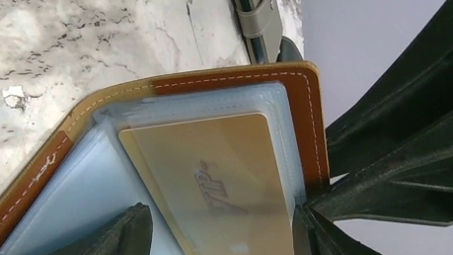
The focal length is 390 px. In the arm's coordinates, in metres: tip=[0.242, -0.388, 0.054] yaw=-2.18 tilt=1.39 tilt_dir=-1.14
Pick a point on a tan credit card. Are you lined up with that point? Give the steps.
Tan credit card: at (209, 171)
Spot straight below the gripper: (126, 215)
Gap right in the image ≈ -0.005 m (measured parallel to the ground, though from here the point appears right of the landing spot)
Gap up in the image ≈ 0.016 m
Image right, in the arm's axes = (cos(yaw), sin(yaw)) = (cos(-2.18), sin(-2.18)) = (-0.572, -0.820)
Image up, in the arm's axes = (-sin(yaw), cos(yaw)) = (0.820, -0.572)
Move = gap right × image right + gap up × image up = -0.005 × (-0.572, -0.820) + 0.016 × (0.820, -0.572) = (0.016, -0.005) m
Target = tip + move = (0.242, -0.388) + (0.016, -0.005) = (0.258, -0.393) m
Length of the move = √(0.016² + (-0.005)²) = 0.017 m
Lined up (within 0.02 m)? 0.017 < 0.02, so yes
